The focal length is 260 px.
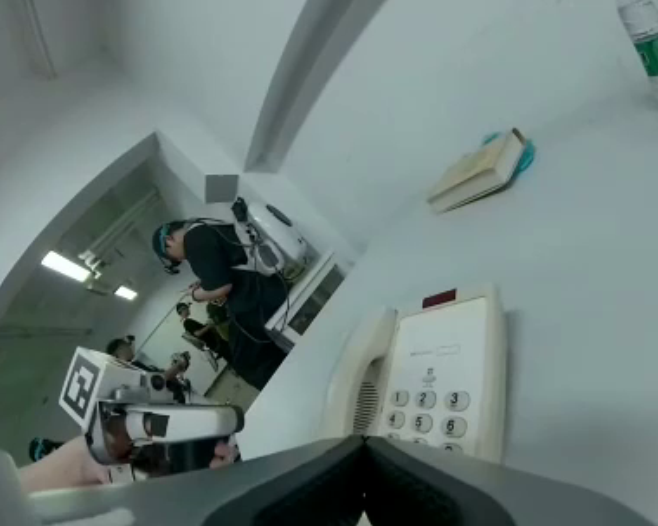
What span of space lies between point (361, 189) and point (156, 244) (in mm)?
1173

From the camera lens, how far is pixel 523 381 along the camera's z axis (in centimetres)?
16.1

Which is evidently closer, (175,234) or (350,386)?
(350,386)

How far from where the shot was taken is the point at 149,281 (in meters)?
4.647

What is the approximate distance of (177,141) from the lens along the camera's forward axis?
60.06 inches

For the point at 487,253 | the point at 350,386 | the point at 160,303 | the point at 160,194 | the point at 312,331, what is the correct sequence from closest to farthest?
the point at 350,386, the point at 487,253, the point at 312,331, the point at 160,194, the point at 160,303

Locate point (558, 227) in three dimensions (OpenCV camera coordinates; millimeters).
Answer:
(279, -56, 256)

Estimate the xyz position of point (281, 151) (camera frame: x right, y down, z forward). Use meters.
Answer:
(-0.284, -0.657, 1.531)

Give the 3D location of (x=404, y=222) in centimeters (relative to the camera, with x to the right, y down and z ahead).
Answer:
(23.8, -13.5, 82.3)

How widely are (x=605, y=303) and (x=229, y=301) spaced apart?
1.382m

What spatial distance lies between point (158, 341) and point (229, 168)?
4348 mm

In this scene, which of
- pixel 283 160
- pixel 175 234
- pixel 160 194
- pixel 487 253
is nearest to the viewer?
pixel 487 253

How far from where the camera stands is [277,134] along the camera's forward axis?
144.0 centimetres

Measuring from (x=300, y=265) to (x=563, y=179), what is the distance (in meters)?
1.253

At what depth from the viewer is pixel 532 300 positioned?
0.215m

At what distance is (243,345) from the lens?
135.7 cm

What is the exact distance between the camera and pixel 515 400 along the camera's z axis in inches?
6.10

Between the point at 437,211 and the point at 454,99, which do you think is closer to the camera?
the point at 437,211

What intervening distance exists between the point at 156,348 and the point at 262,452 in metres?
5.246

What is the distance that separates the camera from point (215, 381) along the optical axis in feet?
14.097

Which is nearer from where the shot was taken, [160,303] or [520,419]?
[520,419]

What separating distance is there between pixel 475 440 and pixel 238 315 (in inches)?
51.95

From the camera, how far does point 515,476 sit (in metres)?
0.049
